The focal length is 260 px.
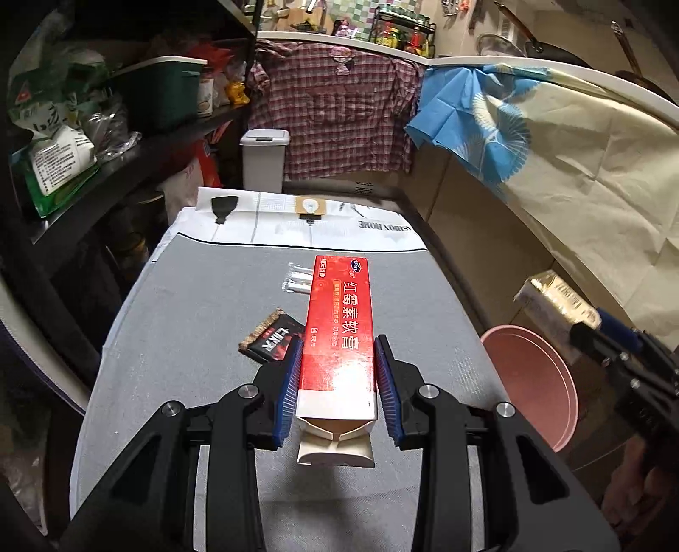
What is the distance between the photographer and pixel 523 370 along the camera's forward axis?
41.4cm

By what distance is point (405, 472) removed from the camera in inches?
7.14

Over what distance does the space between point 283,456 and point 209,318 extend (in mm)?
175

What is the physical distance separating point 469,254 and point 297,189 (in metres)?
0.908

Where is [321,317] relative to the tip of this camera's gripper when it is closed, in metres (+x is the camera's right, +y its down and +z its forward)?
(-0.009, -0.014, 0.001)

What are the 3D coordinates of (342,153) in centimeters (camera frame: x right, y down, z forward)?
(1.3, -60.1, 117.3)

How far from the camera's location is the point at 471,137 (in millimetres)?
655

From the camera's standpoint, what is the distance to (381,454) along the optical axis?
195 millimetres

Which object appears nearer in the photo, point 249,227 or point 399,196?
point 249,227

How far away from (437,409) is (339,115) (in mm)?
1256

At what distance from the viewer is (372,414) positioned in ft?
0.295

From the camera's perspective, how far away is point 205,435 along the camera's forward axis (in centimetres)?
6.1

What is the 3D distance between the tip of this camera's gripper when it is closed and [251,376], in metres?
0.150

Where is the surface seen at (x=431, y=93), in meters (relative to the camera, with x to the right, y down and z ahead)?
(0.389, -0.775, 0.857)

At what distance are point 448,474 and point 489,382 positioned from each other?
271 millimetres

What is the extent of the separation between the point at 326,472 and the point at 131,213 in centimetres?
62.3

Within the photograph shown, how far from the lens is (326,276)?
6.08 inches

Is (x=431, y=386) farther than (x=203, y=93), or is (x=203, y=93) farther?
(x=203, y=93)

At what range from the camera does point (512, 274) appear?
0.597 m

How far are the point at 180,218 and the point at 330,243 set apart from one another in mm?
290

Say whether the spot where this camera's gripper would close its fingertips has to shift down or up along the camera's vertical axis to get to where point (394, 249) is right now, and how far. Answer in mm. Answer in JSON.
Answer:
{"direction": "up", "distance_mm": 83}

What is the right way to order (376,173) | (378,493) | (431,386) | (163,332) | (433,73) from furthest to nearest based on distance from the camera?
1. (376,173)
2. (433,73)
3. (163,332)
4. (378,493)
5. (431,386)

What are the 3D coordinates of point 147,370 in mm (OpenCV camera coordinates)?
(-197, 96, 200)

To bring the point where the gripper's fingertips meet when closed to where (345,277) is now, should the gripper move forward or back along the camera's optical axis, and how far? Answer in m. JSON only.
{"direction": "forward", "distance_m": 0.024}

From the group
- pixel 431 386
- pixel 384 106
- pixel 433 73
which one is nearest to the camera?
pixel 431 386

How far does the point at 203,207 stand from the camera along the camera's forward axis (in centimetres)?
43.6

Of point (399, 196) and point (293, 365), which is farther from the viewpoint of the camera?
point (399, 196)
